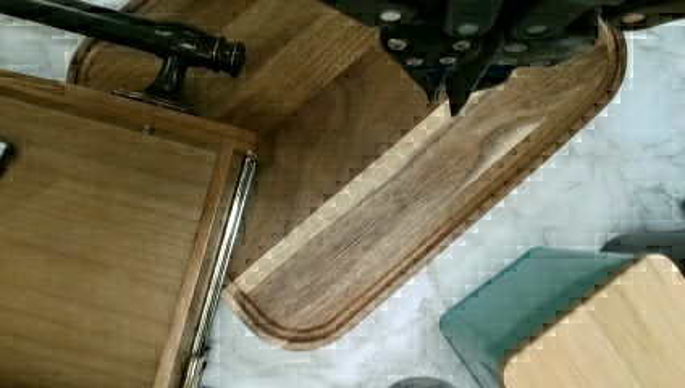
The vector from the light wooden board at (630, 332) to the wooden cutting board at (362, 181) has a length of 20.9 centimetres.
